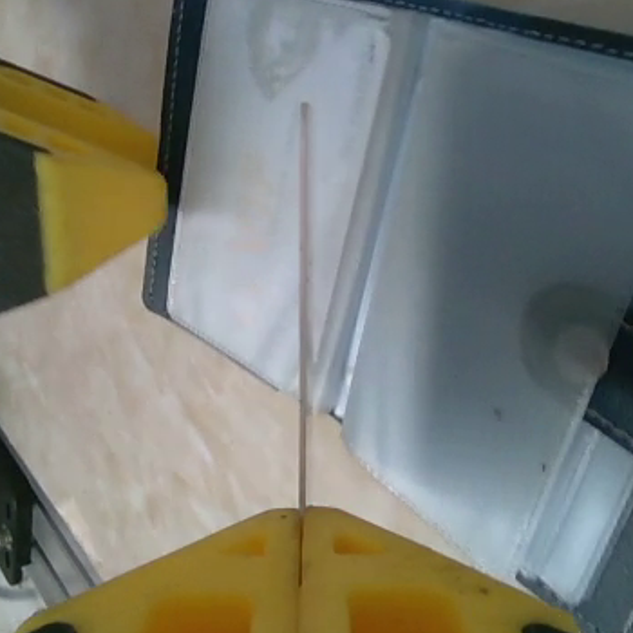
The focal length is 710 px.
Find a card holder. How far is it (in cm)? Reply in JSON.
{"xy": [557, 201], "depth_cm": 11.9}
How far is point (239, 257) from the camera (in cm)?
18.8
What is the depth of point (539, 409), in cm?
12.5
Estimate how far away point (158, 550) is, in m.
0.28
